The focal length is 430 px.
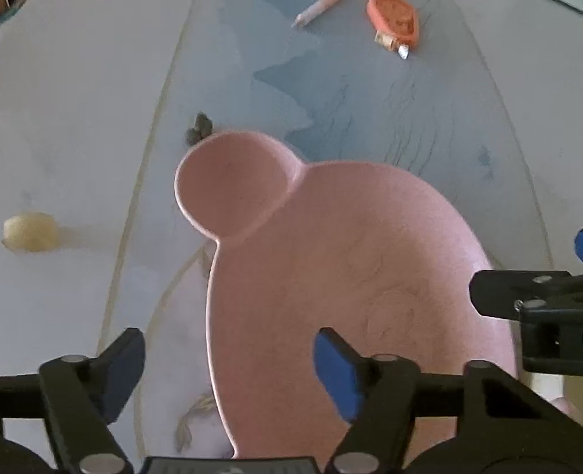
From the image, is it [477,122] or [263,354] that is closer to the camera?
[263,354]

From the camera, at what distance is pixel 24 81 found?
289 mm

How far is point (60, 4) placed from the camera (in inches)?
13.65

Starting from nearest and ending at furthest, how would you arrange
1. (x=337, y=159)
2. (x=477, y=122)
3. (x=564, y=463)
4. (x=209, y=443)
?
1. (x=564, y=463)
2. (x=209, y=443)
3. (x=337, y=159)
4. (x=477, y=122)

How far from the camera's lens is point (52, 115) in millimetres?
275

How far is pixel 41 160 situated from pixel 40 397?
23.0cm

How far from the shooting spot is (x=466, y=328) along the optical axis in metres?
0.230

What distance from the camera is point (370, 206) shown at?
0.253m

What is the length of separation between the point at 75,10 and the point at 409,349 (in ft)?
1.337

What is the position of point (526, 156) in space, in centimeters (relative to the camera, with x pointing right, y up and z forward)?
(20.4, 6.7, 32.9)

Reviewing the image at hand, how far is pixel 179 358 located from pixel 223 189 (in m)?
0.093

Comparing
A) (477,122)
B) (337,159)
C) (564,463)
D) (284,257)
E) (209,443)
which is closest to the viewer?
(564,463)

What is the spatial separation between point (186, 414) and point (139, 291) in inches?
2.84

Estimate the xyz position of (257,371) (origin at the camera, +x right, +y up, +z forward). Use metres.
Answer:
(-0.015, -0.062, 0.195)

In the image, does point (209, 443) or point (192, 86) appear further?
point (192, 86)

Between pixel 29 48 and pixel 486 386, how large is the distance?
0.407 m

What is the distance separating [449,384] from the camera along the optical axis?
0.090 metres

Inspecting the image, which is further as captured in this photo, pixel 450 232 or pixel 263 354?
pixel 450 232

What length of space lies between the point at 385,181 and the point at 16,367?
0.772 feet

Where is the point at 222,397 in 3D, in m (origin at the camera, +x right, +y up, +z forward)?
(-0.028, -0.069, 0.175)

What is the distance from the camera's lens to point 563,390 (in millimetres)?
175

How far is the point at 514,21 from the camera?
0.457m

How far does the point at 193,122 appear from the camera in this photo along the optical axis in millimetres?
289
